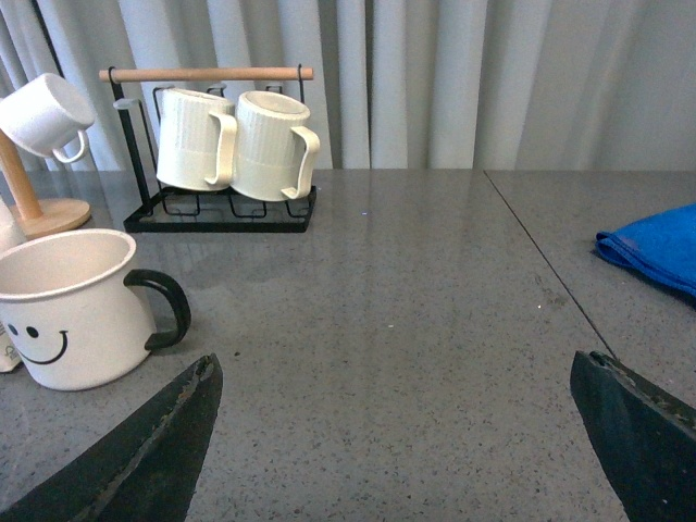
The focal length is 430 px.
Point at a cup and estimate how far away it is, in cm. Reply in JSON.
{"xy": [71, 310], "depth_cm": 26.9}
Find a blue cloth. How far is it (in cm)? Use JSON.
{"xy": [653, 250], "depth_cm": 43.4}
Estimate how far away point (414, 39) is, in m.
0.658
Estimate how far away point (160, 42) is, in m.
0.654
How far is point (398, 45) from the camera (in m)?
0.645
